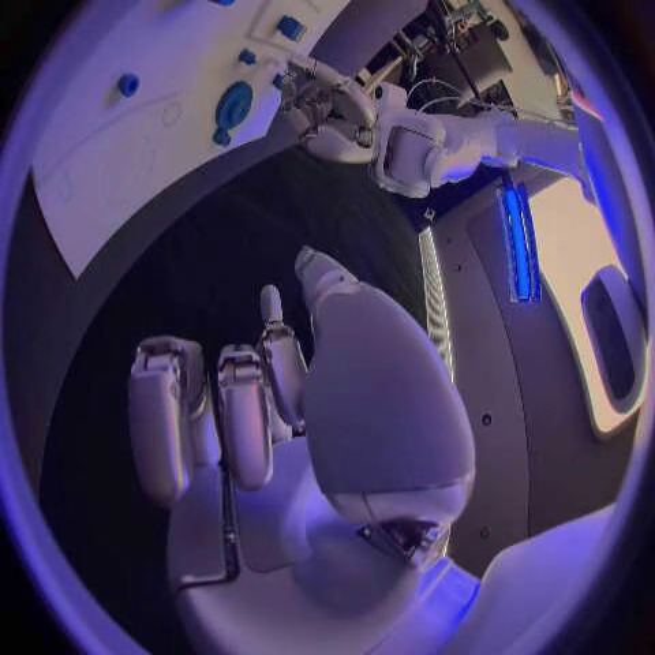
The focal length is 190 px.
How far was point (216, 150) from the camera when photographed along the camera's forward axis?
21.3 cm

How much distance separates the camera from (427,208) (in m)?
2.274

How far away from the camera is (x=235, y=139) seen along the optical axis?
235 millimetres

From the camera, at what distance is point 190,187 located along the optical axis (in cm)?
23.3
